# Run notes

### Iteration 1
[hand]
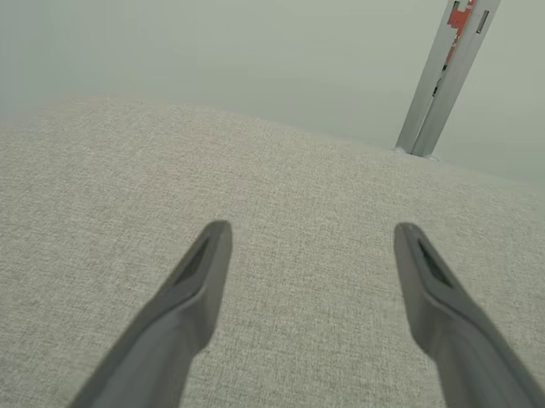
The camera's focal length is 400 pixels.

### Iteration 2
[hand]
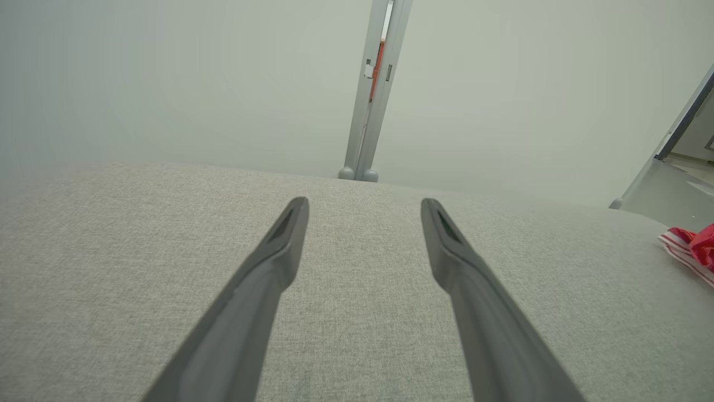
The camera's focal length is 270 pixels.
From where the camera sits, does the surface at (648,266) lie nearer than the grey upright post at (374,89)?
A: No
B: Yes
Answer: B
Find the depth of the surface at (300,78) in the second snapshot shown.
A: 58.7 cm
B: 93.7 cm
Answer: A
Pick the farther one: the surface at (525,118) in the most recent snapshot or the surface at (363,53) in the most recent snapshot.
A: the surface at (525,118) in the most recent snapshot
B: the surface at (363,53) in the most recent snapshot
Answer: A
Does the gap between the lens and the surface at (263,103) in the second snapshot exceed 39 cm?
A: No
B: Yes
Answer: B
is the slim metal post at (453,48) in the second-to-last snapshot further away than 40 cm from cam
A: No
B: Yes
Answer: B
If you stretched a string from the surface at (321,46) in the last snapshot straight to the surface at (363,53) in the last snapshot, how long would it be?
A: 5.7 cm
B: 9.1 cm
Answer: B
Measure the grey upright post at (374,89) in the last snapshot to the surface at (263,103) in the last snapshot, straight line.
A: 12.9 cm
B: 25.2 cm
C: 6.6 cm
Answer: B
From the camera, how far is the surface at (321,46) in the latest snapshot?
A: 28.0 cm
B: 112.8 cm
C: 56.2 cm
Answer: C
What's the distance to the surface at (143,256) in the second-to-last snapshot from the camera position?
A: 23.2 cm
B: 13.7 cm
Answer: A
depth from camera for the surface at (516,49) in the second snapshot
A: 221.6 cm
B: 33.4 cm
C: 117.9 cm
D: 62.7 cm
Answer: D
